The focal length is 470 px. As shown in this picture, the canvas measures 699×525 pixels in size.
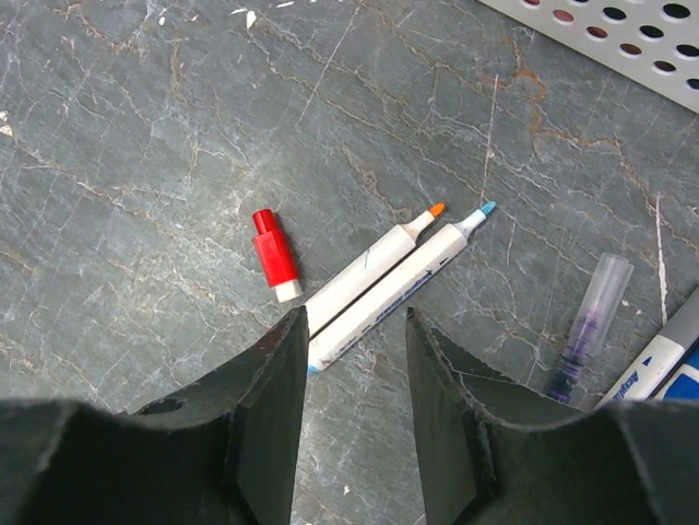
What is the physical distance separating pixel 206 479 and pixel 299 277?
6.41 inches

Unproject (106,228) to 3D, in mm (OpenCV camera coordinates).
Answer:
(-114, -16, 224)

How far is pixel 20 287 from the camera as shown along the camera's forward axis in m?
0.23

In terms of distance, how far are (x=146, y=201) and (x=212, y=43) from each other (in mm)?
80

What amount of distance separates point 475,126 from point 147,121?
0.497ft

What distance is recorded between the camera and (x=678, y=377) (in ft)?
0.64

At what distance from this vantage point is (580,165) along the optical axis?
0.678ft

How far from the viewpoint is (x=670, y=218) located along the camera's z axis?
20.3 cm

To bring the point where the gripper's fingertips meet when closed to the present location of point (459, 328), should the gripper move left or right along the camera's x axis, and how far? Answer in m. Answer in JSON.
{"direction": "right", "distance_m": 0.047}

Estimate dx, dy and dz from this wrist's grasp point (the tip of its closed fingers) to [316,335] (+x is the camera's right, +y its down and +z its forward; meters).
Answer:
(-0.017, 0.015, 0.061)

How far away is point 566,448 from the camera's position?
39 millimetres

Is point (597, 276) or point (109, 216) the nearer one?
point (597, 276)

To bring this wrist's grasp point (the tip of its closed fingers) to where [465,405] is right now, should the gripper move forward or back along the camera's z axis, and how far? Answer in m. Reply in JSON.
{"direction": "back", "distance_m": 0.076}

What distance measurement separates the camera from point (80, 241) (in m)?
0.23

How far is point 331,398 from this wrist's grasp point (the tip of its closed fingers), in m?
0.08

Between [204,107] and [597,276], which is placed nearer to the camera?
[597,276]

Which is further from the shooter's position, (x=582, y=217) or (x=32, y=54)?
(x=32, y=54)

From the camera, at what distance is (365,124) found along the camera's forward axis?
0.703 ft

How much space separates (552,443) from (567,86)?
0.21m

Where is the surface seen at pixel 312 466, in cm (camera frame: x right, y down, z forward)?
(-1.7, 9.3, 21.5)

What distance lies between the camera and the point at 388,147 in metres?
0.21

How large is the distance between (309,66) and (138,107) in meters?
0.08

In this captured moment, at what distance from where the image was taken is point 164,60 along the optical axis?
222 mm

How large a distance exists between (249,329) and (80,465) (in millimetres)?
186

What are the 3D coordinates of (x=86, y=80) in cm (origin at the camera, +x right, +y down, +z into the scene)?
(-12.4, -8.6, 22.5)
